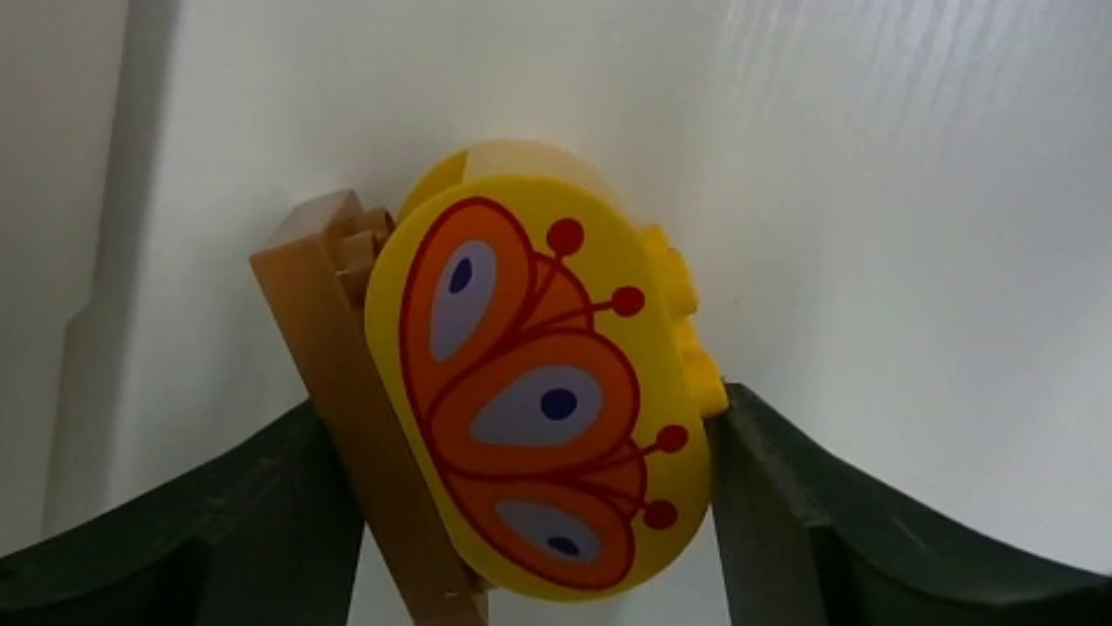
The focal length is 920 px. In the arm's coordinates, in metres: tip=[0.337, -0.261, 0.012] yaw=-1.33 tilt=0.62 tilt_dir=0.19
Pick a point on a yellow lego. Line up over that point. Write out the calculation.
Yellow lego: at (536, 405)
Spot straight below the gripper: (537, 401)
Gap right in the picture: about 0.000 m
Gap up in the picture: about 0.012 m
Picture right, in the arm's axes = (cos(yaw), sin(yaw)) = (cos(-1.33), sin(-1.33)) = (0.238, -0.971)
Picture up, in the arm's axes = (-sin(yaw), cos(yaw)) = (0.971, 0.238)
Move = gap right * picture right + gap up * picture up = 0.000 * (0.238, -0.971) + 0.012 * (0.971, 0.238) = (0.012, 0.003) m
Target = tip + move = (0.337, -0.261) + (0.012, 0.003) = (0.349, -0.258) m
Distance to move = sqrt(0.012^2 + 0.003^2) = 0.012 m
Lined up before the move (within 0.02 m)? 0.012 < 0.02, so yes
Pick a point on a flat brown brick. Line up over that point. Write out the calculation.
Flat brown brick: at (325, 288)
Spot straight below the gripper: (537, 401)
Gap right in the picture: about -0.026 m
Gap up in the picture: about 0.027 m
Picture right, in the arm's axes = (cos(yaw), sin(yaw)) = (cos(-1.33), sin(-1.33)) = (0.238, -0.971)
Picture up, in the arm's axes = (-sin(yaw), cos(yaw)) = (0.971, 0.238)
Move = gap right * picture right + gap up * picture up = -0.026 * (0.238, -0.971) + 0.027 * (0.971, 0.238) = (0.020, 0.032) m
Target = tip + move = (0.337, -0.261) + (0.020, 0.032) = (0.357, -0.229) m
Distance to move = sqrt(0.020^2 + 0.032^2) = 0.038 m
Lined up before the move (within 0.02 m)? 0.038 >= 0.02, so no
